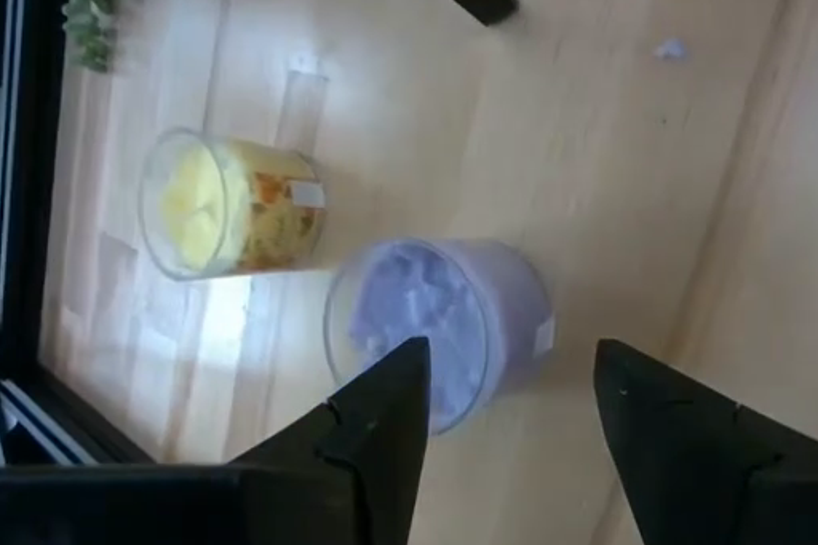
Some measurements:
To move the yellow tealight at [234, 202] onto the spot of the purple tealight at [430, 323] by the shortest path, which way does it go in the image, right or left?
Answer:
right
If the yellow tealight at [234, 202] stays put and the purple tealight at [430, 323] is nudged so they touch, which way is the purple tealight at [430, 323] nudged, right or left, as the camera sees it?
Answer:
left
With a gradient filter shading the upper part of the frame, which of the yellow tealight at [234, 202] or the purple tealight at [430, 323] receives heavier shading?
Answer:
the yellow tealight
